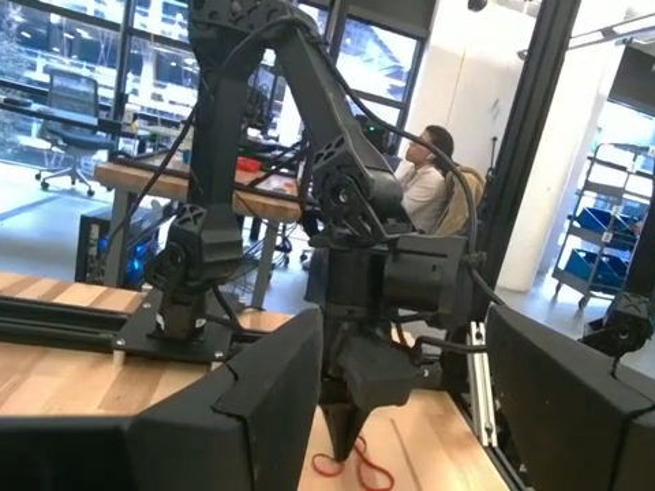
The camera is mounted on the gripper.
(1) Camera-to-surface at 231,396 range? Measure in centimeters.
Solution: 6.4 centimetres
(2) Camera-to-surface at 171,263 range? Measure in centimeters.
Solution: 50.7 centimetres
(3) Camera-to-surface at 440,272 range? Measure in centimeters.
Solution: 34.4 centimetres
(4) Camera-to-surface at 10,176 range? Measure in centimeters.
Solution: 406.0 centimetres
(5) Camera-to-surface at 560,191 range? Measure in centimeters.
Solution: 383.1 centimetres
